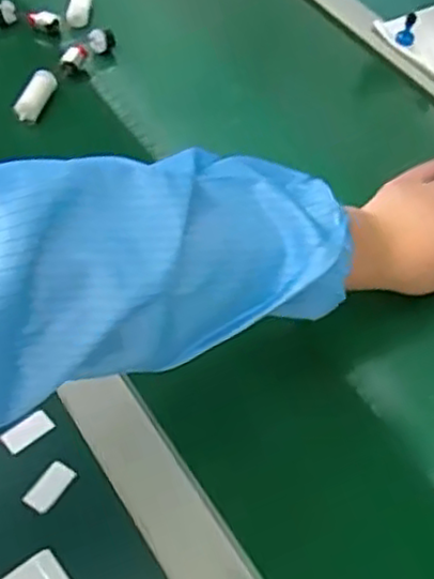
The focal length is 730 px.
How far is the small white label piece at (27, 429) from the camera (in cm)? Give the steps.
Endpoints: (5, 447), (49, 416)
True size ≈ 3.3 cm
Apparent size = √((49 - 5)² + (447 - 416)²) = 54 px
Depth = focal length × true size / apparent size = 730 × 3.3 / 54 = 44.6 cm
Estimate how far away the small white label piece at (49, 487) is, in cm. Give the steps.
Endpoints: (68, 466), (32, 508)
True size ≈ 3.3 cm
Apparent size = √((68 - 32)² + (508 - 466)²) = 55 px
Depth = focal length × true size / apparent size = 730 × 3.3 / 55 = 43.8 cm
